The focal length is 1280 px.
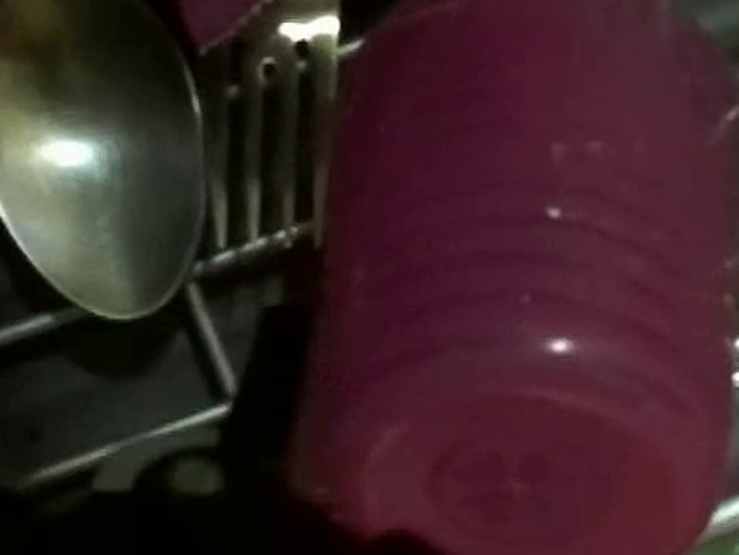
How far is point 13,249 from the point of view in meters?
0.255

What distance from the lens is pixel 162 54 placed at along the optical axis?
231 mm

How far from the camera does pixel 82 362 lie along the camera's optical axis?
0.266 metres

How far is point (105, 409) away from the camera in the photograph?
0.885 ft

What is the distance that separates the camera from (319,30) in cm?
22.6

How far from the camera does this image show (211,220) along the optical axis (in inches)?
9.64

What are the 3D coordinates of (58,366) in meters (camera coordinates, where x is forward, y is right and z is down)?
(0.265, -0.064, 0.018)

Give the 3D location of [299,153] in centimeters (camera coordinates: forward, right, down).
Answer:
(24.1, -1.3, -2.4)

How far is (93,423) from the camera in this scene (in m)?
0.270

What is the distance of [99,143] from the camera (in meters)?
0.234

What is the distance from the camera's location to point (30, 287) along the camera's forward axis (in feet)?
0.846

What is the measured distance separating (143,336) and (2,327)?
1.09 inches

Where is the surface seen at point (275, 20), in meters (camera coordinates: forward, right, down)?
(0.224, -0.016, -0.046)

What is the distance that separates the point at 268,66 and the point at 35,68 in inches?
1.66
